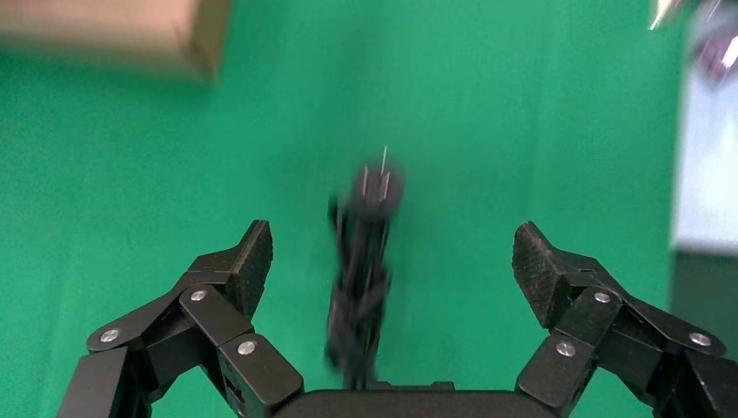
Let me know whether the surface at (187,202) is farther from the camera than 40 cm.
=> Nope
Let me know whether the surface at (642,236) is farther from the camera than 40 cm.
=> Nope
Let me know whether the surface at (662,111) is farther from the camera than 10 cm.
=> Yep
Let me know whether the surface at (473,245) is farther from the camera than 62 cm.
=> Nope
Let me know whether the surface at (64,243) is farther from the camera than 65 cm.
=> Nope
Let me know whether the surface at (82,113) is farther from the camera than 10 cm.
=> Yep
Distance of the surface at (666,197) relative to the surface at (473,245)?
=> It's about 13.8 cm.
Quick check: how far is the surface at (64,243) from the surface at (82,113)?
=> roughly 9.5 cm
